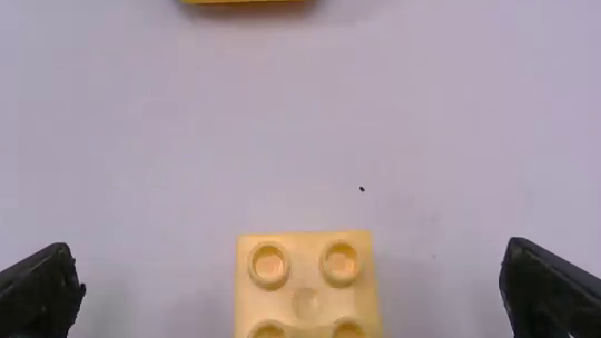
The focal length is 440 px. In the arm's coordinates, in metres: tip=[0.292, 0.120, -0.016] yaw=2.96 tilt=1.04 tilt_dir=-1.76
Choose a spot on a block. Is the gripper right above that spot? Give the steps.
Block: pixel (307, 307)
Where the gripper would land: (289, 270)
Offset right in the image ~ 0.004 m
Offset up in the image ~ -0.007 m
Image right, in the arm's axes = (cos(yaw), sin(yaw)) = (cos(2.96), sin(2.96)) = (-0.984, 0.181)
Image up, in the arm's axes = (-sin(yaw), cos(yaw)) = (-0.181, -0.984)
Move = offset right * image right + offset up * image up = 0.004 * (-0.984, 0.181) + (-0.007) * (-0.181, -0.984) = (-0.003, 0.008) m
New position = tip + move = (0.292, 0.120) + (-0.003, 0.008) = (0.289, 0.128) m
Length of the move = sqrt((-0.003)**2 + 0.008**2) = 0.009 m
Lined up (within 0.02 m)? 0.009 < 0.02, so yes
